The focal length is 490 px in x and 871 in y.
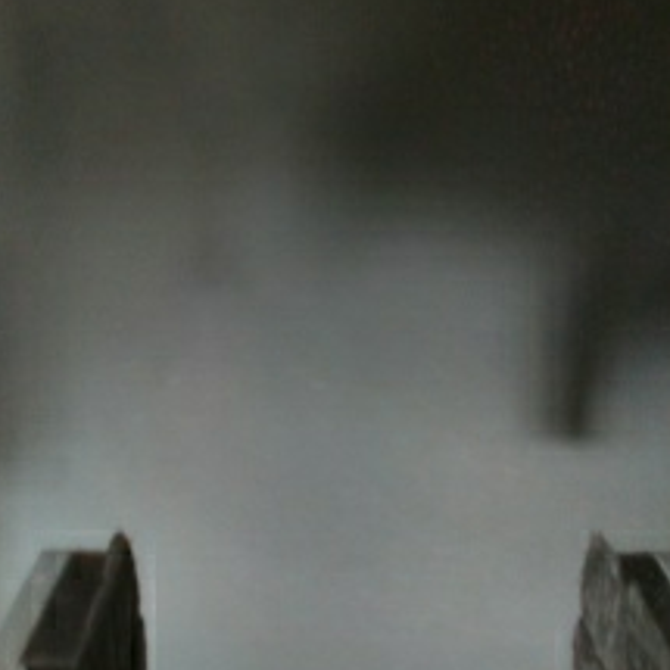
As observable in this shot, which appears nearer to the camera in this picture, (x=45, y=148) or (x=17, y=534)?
(x=45, y=148)

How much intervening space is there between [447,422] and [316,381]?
32mm

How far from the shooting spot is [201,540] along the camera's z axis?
137 millimetres

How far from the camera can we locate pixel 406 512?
0.121 metres

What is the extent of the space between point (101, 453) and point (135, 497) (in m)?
0.012

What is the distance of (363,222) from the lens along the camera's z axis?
11.1 cm

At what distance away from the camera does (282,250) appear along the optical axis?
0.116 meters

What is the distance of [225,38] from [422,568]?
85 mm

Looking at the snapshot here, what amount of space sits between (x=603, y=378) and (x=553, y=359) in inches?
0.40

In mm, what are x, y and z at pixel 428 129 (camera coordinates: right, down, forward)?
(20, -25, 104)

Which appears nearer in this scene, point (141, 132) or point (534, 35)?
point (534, 35)

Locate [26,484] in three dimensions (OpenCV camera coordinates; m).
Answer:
(-0.092, 0.025, 0.148)

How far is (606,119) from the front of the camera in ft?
0.317

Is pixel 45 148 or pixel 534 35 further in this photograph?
pixel 45 148

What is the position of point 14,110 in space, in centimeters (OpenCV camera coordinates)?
(-8.3, -3.3, 12.7)

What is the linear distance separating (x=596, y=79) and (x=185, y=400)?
104 millimetres

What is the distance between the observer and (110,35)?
0.117m

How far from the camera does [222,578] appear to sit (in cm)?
13.8

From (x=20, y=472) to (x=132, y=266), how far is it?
2.26 inches

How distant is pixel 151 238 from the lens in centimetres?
12.4

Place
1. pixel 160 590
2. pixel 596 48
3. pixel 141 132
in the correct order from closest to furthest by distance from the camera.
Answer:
pixel 596 48 < pixel 141 132 < pixel 160 590

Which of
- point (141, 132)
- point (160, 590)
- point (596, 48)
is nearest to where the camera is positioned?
point (596, 48)

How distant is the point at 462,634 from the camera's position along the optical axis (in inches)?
4.85
